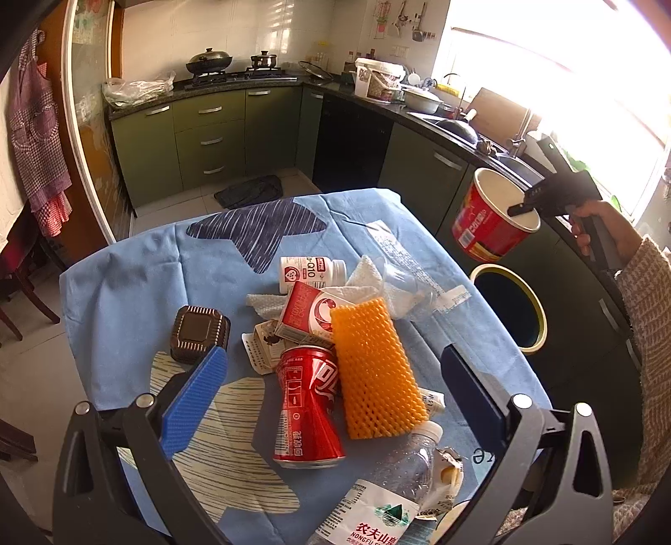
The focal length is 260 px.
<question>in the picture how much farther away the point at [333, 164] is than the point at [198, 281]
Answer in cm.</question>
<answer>113 cm</answer>
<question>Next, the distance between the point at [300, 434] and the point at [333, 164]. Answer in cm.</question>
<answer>150 cm</answer>
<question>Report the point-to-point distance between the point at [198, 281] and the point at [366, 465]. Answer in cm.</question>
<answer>31 cm</answer>
